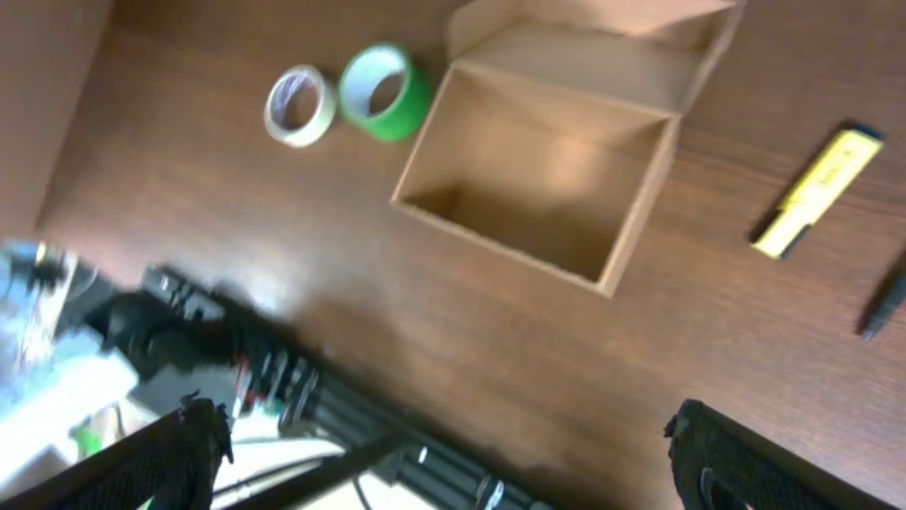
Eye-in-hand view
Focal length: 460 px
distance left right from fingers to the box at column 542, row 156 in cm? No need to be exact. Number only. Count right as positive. 9
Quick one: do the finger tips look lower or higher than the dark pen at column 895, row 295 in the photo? lower
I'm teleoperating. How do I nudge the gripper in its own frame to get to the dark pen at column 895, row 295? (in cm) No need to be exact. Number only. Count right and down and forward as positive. [33, 10, 22]
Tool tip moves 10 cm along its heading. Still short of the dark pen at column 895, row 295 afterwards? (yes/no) yes
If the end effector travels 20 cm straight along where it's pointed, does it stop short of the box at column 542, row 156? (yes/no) yes
